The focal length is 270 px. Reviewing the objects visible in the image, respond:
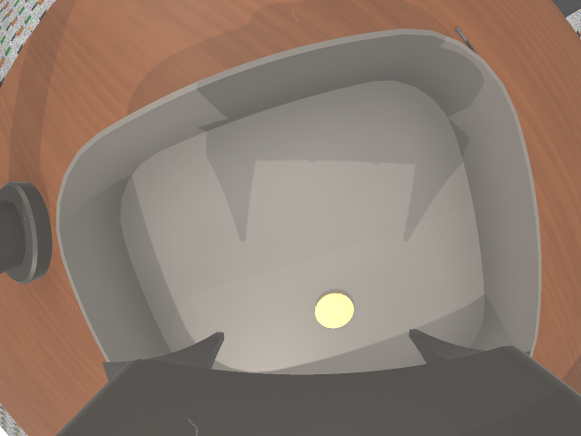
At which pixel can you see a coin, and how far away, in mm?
(334,310), 152 mm

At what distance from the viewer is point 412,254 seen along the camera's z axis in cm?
15.0

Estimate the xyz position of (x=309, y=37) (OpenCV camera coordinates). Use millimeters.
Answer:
(11, -111, 141)

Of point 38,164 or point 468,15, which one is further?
point 38,164

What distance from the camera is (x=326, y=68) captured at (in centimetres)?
10.8

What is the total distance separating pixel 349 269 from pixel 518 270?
101 millimetres

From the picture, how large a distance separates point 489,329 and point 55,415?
484 millimetres

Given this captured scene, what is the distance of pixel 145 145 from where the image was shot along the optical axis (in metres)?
0.129

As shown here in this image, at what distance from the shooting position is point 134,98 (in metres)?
0.148

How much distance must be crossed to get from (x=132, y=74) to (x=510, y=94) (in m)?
0.272

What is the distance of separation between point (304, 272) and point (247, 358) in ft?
0.233

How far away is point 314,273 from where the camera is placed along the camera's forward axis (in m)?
0.153

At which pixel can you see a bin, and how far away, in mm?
[310,212], 149 mm

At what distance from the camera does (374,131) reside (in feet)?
0.470

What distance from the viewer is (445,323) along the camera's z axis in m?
0.154

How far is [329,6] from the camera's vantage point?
13.8 centimetres

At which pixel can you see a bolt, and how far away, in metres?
(464,38), 0.133 metres

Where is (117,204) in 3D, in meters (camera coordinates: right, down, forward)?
(-0.110, -0.008, 0.148)
